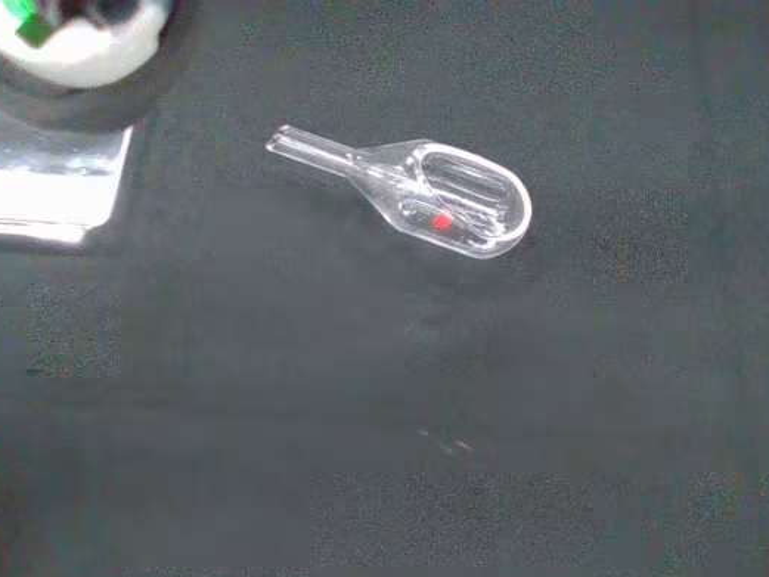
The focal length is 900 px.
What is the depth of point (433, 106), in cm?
38.1
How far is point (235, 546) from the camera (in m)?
0.29
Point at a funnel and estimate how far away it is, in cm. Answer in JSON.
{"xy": [439, 192], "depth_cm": 34.1}
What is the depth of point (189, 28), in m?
0.39
